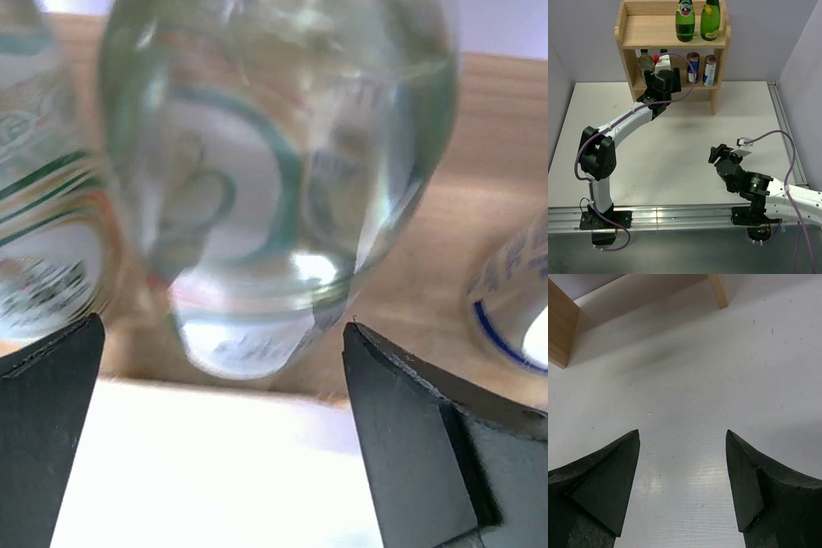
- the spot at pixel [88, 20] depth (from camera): 24.0 centimeters
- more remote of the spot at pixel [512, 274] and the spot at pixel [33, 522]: the spot at pixel [512, 274]
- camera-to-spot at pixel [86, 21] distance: 24.0 centimeters
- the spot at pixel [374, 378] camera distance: 11.8 centimeters
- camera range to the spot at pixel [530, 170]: 22.7 centimeters
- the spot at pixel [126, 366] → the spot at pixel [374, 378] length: 9.1 centimeters
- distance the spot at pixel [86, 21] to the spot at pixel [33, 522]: 24.9 centimeters
